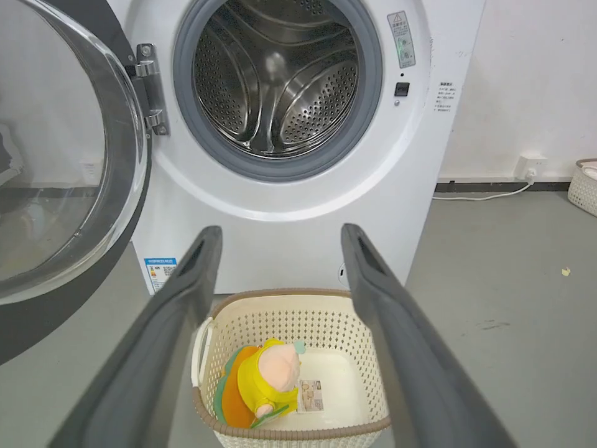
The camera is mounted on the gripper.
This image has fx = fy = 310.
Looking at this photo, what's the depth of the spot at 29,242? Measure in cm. 30.1cm
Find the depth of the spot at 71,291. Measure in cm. 37.7cm
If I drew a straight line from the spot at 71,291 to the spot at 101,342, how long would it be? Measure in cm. 33.6cm
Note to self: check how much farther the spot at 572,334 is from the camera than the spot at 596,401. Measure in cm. 12.8cm
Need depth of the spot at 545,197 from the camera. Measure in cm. 123.1cm
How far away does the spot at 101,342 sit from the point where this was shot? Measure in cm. 63.6cm
